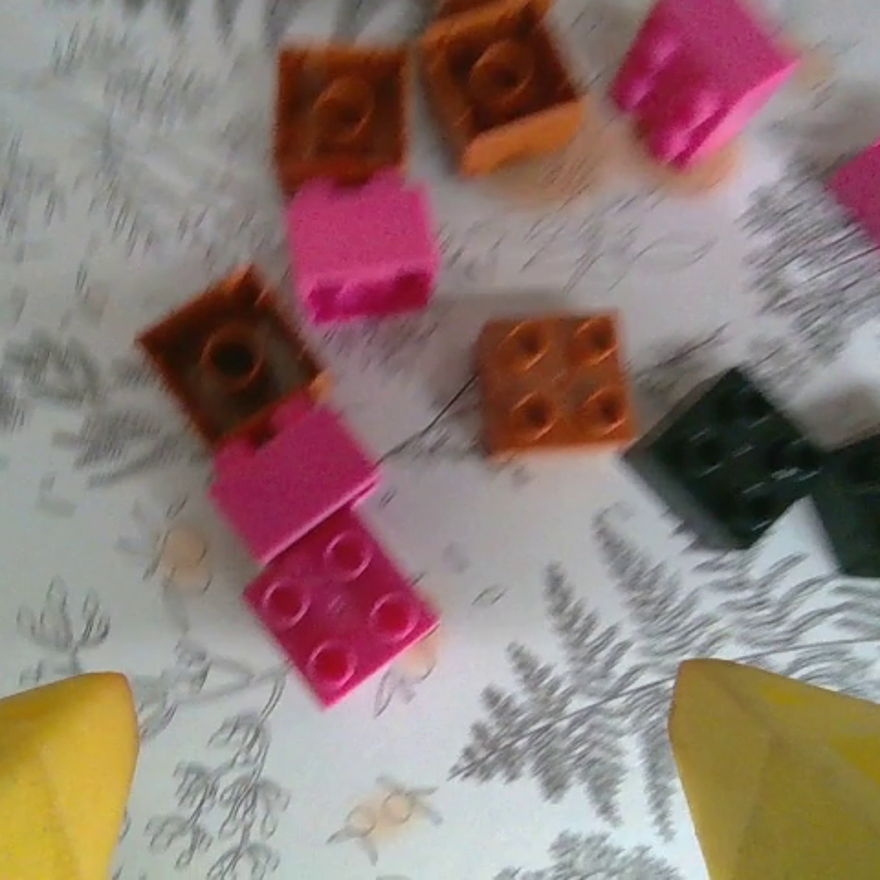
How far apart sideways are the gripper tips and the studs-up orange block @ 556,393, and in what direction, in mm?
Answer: 35 mm to the right
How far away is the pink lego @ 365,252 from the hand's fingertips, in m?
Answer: approximately 0.095 m
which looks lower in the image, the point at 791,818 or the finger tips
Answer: the point at 791,818
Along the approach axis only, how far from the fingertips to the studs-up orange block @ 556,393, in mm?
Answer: approximately 80 mm
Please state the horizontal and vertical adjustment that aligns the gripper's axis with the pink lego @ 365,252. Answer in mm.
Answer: 7 mm to the left, then 42 mm up
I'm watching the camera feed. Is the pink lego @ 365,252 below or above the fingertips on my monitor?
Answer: above
